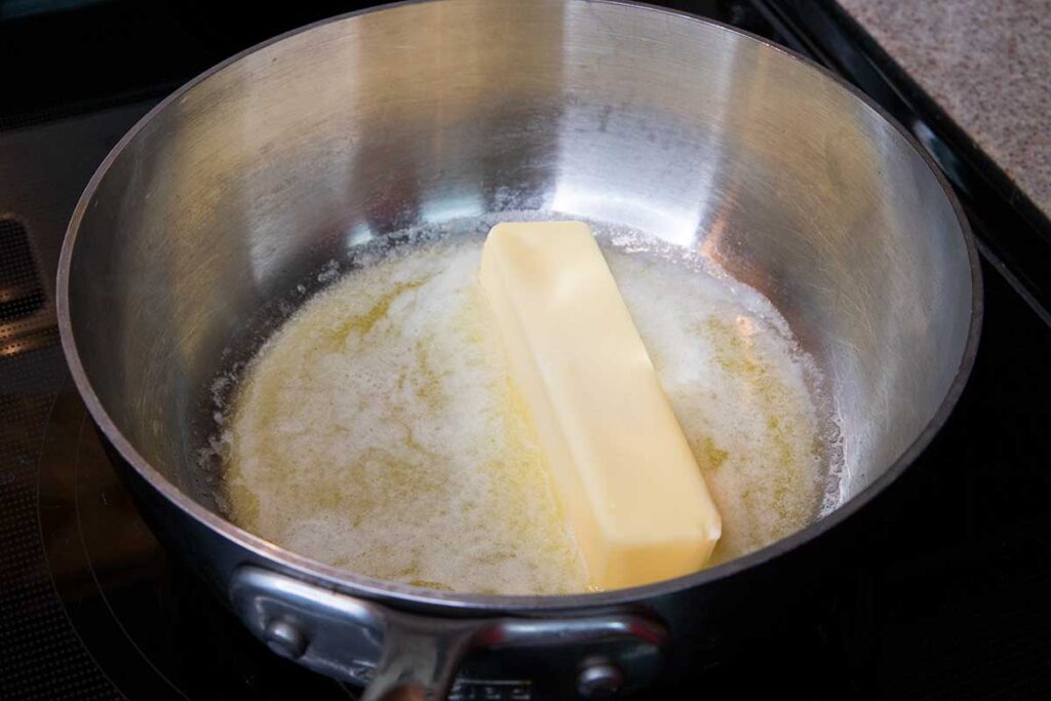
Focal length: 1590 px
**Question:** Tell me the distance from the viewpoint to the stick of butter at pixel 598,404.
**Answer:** 39.4 centimetres

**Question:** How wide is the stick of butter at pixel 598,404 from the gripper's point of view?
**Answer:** 3.2 centimetres

